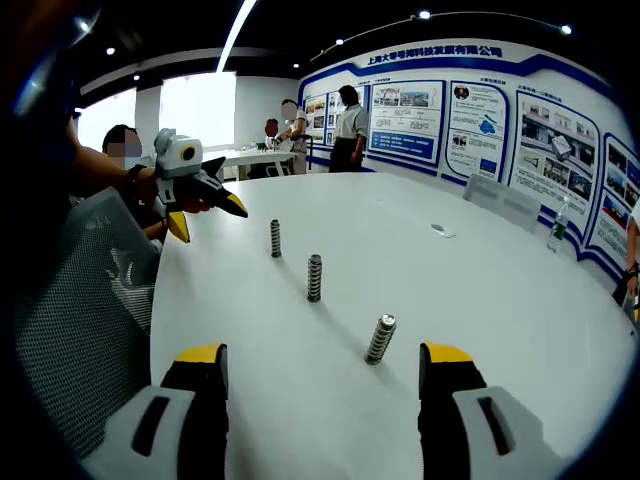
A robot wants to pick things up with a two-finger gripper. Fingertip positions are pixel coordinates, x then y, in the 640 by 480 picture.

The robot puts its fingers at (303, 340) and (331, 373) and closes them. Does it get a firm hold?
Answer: No

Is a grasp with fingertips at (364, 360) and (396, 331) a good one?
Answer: Yes

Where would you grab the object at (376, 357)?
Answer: [[365, 334], [393, 351]]

